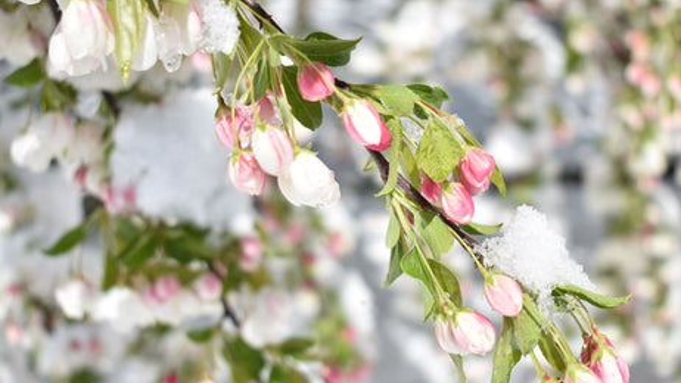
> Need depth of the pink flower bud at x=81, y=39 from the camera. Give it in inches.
Somewhere near 13.0in.
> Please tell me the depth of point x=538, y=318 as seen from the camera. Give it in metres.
Estimated at 0.358m.
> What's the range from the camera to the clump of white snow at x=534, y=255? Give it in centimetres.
37.0cm from the camera.
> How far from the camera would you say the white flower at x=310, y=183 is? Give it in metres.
Approximately 0.348m.
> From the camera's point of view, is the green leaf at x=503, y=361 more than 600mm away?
No.
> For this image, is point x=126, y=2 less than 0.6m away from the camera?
Yes.
